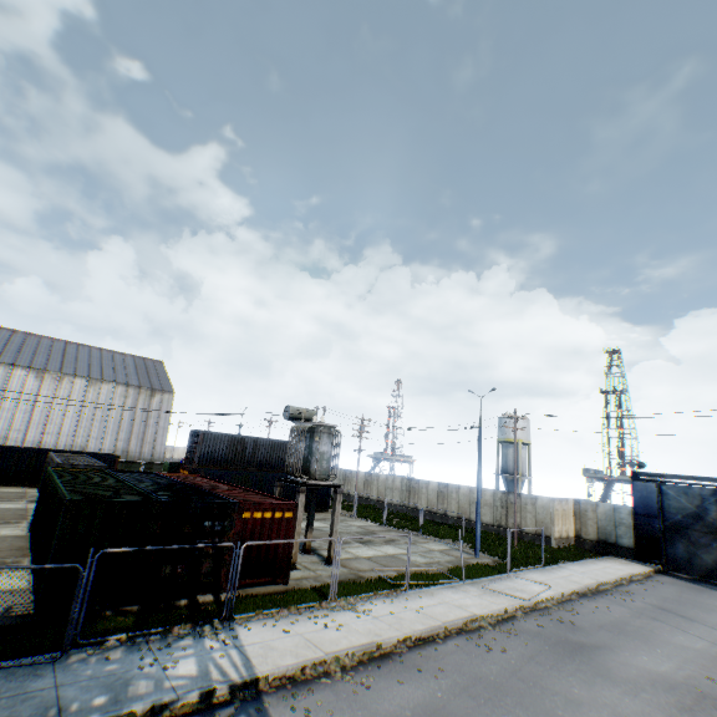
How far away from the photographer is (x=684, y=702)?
397 inches

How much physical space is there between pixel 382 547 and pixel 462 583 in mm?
6906

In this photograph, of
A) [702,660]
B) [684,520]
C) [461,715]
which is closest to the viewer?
[461,715]

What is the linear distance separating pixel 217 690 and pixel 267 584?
275 inches

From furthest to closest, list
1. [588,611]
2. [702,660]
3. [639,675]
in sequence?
[588,611] > [702,660] > [639,675]

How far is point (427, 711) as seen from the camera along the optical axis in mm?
8702

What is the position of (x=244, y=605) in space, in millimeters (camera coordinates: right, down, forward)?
(-3675, 8026, 12935)

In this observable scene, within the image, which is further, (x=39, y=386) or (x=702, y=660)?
(x=39, y=386)

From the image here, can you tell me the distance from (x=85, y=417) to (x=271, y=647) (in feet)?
158

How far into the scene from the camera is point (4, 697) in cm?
753

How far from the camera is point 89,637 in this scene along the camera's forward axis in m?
10.1

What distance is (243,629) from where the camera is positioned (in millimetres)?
11329

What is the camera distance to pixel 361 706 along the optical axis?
28.4 ft

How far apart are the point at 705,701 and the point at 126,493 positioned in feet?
60.9

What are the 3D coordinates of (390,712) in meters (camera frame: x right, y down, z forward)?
(0.69, 7.60, 8.53)

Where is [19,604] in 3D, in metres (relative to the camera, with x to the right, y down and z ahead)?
(-9.70, 7.06, 11.50)

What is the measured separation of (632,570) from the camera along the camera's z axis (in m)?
24.5

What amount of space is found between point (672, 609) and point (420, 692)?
15.9 meters

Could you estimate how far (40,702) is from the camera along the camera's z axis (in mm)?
7496

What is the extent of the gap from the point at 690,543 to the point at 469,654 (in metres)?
23.9

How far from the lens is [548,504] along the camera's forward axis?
99.7 feet

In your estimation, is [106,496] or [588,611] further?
[588,611]
